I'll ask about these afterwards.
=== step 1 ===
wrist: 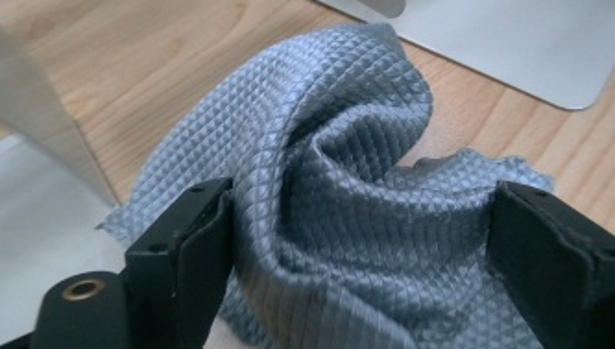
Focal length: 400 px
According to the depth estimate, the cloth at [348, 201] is 8.8 cm from the camera.
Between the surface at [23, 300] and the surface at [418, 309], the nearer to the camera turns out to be the surface at [418, 309].
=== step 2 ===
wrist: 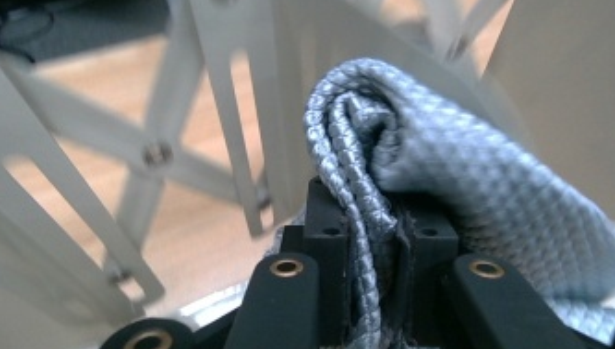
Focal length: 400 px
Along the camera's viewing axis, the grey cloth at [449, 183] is 8.4 cm out.
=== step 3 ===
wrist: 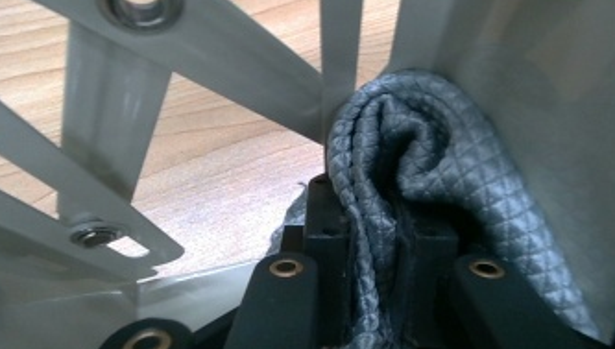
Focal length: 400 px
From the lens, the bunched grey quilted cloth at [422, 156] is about 8.8 cm away.
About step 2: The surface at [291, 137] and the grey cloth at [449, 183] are 7.9 cm apart.
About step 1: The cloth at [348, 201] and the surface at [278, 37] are 11.1 cm apart.
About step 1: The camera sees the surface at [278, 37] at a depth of 17.5 cm.
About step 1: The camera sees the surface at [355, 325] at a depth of 8.3 cm.
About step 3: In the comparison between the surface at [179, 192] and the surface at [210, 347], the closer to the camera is the surface at [210, 347].
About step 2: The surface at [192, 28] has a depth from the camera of 11.3 cm.
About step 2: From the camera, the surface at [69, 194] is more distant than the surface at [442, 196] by 3.9 cm.
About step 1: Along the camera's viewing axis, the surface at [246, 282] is 8.7 cm out.
